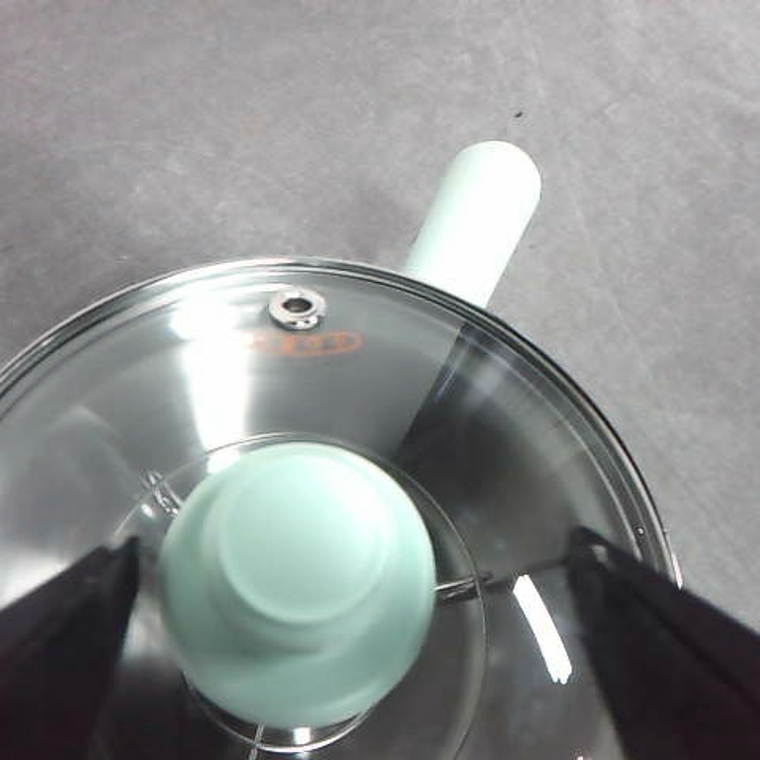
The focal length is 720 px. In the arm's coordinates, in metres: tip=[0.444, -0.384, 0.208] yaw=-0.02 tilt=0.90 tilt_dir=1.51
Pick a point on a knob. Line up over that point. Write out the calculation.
Knob: at (298, 580)
Spot straight below the gripper: (359, 553)
Gap right in the image ≈ -0.010 m
Gap up in the image ≈ -0.008 m
Image right, in the arm's axes = (cos(yaw), sin(yaw)) = (cos(-0.02), sin(-0.02)) = (1.000, -0.020)
Image up, in the arm's axes = (-sin(yaw), cos(yaw)) = (0.020, 1.000)
Move = gap right * image right + gap up * image up = -0.010 * (1.000, -0.020) + (-0.008) * (0.020, 1.000) = (-0.010, -0.008) m
Goal = tip + move = (0.444, -0.384) + (-0.010, -0.008) = (0.434, -0.392) m
Distance to move = sqrt((-0.010)^2 + (-0.008)^2) = 0.013 m
Already lined up (within 0.02 m)? 0.013 < 0.02, so yes
